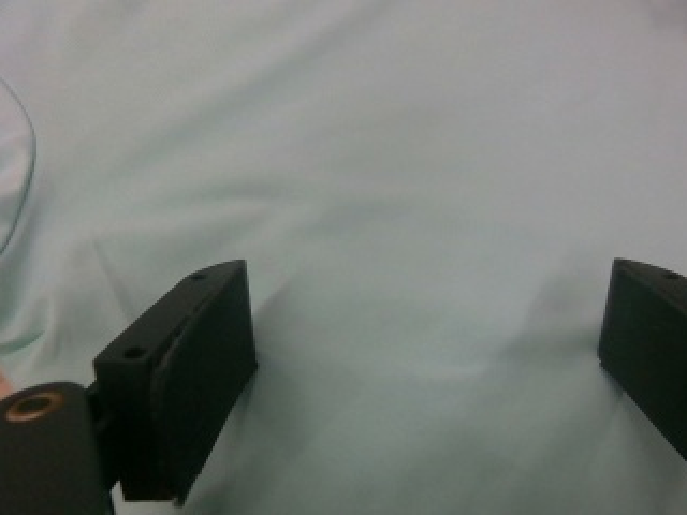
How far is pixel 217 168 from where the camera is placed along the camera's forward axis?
133 mm

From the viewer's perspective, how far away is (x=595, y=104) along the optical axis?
133 mm

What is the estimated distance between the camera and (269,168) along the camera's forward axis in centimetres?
13.2

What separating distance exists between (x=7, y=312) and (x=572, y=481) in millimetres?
131

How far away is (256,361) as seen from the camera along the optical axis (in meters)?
0.106

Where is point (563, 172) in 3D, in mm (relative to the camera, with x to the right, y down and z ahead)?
(61, -23, 123)

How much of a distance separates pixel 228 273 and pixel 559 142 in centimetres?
9.9

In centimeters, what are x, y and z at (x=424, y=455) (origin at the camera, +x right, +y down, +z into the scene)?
(1.7, 4.0, 9.4)

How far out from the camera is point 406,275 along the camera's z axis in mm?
113

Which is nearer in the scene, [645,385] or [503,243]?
[645,385]

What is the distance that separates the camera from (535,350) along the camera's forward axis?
10.2 cm

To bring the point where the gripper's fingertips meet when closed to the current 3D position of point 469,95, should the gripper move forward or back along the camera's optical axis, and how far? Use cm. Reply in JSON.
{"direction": "forward", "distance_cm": 2.7}

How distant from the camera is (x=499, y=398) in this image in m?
0.098

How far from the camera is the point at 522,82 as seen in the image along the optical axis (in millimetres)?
139

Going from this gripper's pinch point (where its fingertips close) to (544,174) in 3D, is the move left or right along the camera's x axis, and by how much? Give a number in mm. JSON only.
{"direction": "right", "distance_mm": 36}

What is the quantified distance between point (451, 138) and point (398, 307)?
5.5 cm

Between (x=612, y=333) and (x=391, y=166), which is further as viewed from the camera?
(x=391, y=166)

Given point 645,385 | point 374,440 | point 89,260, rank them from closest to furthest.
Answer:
point 645,385
point 374,440
point 89,260

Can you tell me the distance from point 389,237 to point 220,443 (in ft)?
0.199

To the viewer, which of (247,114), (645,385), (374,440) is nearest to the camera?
(645,385)

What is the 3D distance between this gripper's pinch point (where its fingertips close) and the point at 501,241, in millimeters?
24

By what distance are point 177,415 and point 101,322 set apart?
57mm

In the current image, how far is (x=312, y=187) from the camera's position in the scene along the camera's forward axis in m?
0.128

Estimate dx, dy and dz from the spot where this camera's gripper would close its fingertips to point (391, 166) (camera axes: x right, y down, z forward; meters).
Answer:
(-0.006, -0.033, 0.017)

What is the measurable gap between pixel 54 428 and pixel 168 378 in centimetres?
1.3

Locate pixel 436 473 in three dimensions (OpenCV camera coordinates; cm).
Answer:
(1.9, 4.3, 9.2)
